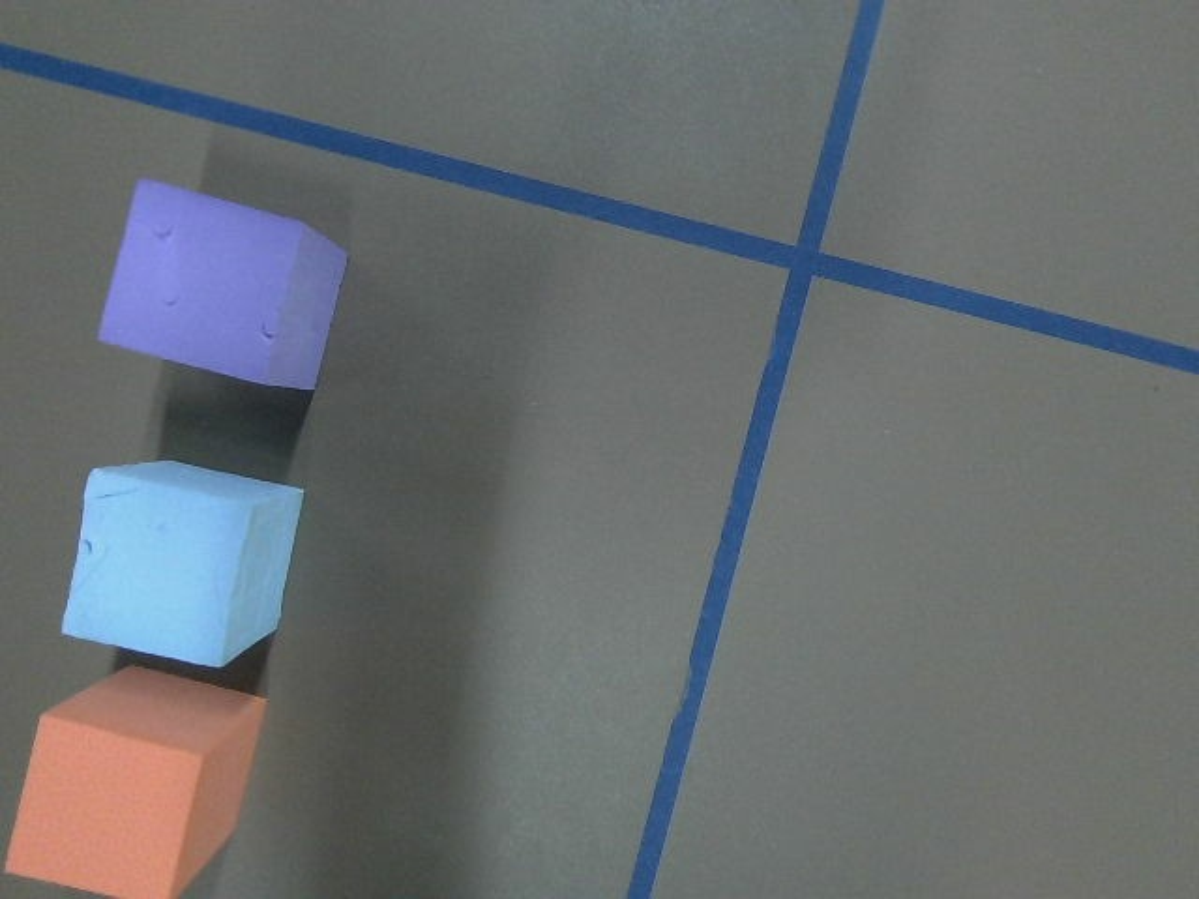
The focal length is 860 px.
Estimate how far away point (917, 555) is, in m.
0.380
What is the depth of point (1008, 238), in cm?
37.5
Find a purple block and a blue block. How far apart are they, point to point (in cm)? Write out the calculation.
Purple block: at (222, 289), depth ~ 30.7 cm
Blue block: at (184, 544), depth ~ 31.2 cm
Gap across the image ~ 9.3 cm
Depth gap = 31.2 - 30.7 = 0.5 cm
Total distance = sqrt(gap across the image**2 + depth gap**2) = sqrt(9.3**2 + 0.5**2) = 9.3 cm
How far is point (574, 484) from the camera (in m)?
0.375
